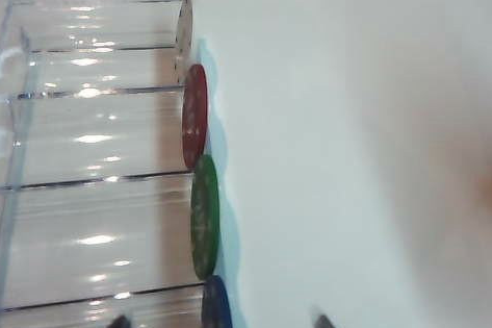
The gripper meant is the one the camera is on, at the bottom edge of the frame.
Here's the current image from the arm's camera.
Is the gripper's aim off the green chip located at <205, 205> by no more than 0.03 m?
yes
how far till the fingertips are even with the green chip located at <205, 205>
Still 0.047 m.
